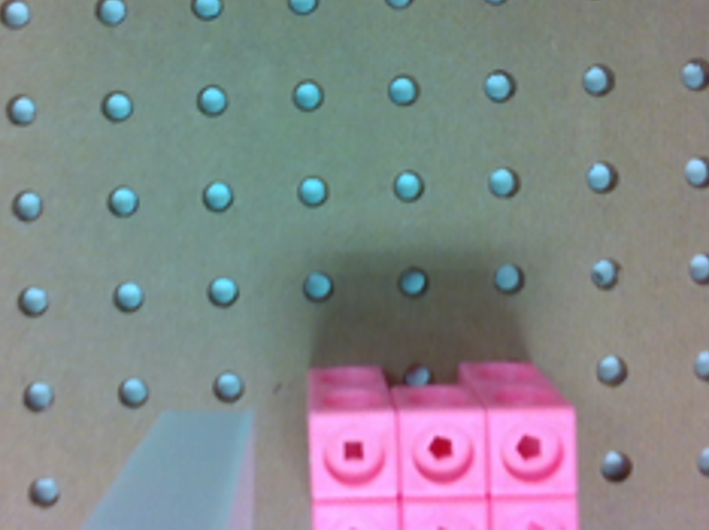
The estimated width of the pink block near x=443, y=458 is 0.019 metres.
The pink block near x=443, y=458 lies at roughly 0.210 metres from the camera.
